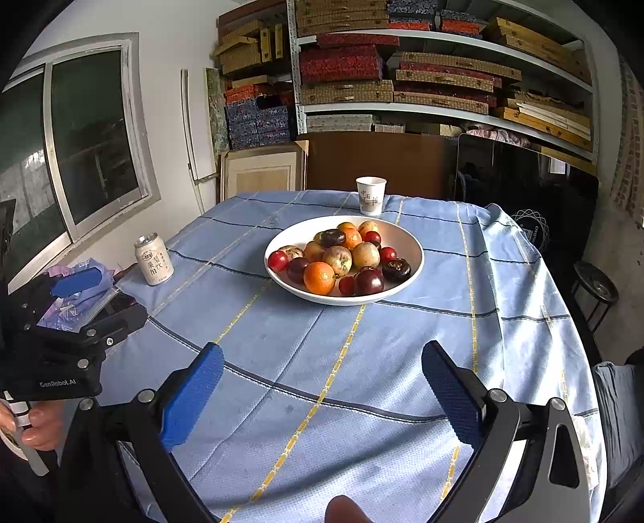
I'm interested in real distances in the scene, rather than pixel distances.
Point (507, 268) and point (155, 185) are 164.9 cm apart.
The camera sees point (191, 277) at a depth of 41.6 cm.
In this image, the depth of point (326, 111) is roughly 124.3 cm.
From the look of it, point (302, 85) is 112.7 cm from the camera.
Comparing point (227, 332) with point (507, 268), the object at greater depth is point (507, 268).
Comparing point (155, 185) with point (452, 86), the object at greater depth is point (155, 185).
